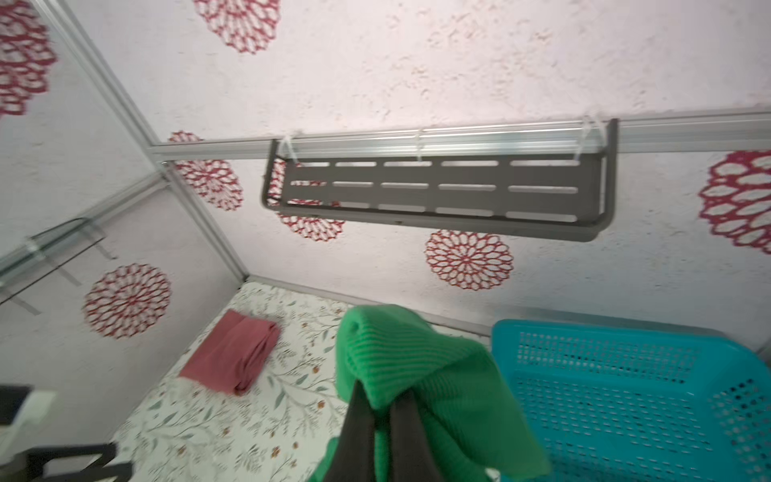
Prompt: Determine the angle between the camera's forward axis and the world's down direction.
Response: 51 deg

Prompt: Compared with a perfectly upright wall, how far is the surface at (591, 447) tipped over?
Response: 86 deg

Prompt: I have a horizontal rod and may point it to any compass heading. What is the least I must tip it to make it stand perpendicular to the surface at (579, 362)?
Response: 19 deg

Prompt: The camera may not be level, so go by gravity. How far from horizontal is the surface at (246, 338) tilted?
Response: 1 deg

